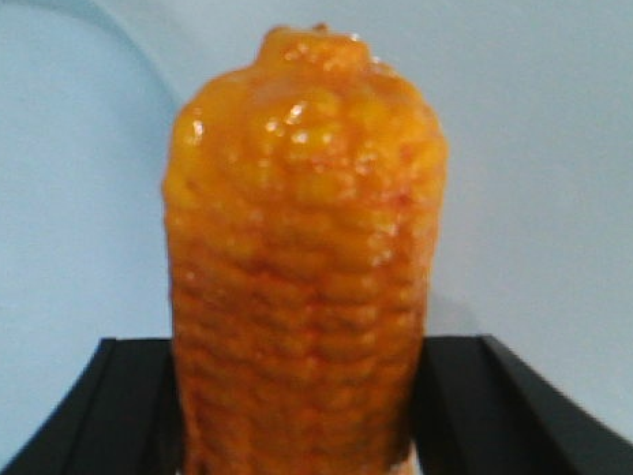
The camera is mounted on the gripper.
Which is closer to where the photo was taken from, the point at column 270, row 260 or the point at column 433, row 313?
The point at column 270, row 260, I think.
The point at column 579, row 120 is it farther from camera than the point at column 354, row 309? (yes/no)
yes
How far off is the point at column 583, row 337 from whoever took this picture?
About 7.2in from the camera.
Could you figure out which of the point at column 407, row 457 and the point at column 579, row 199 is farther away?
Farther: the point at column 579, row 199
What's the length of the vector from the point at column 579, row 199 to the point at column 354, row 309?
4.3in or so.
